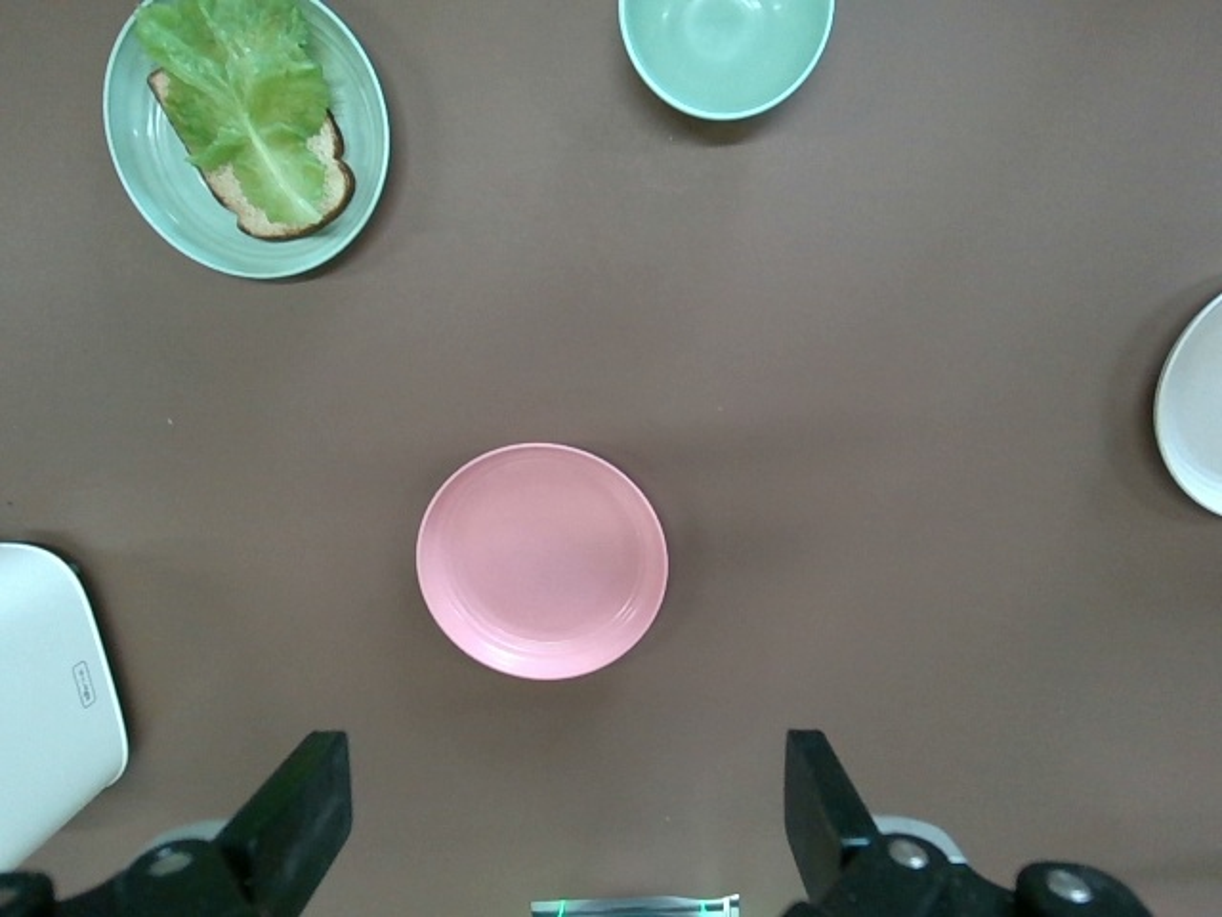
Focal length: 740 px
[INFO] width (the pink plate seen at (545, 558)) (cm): 19.8
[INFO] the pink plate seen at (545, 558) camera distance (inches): 23.8
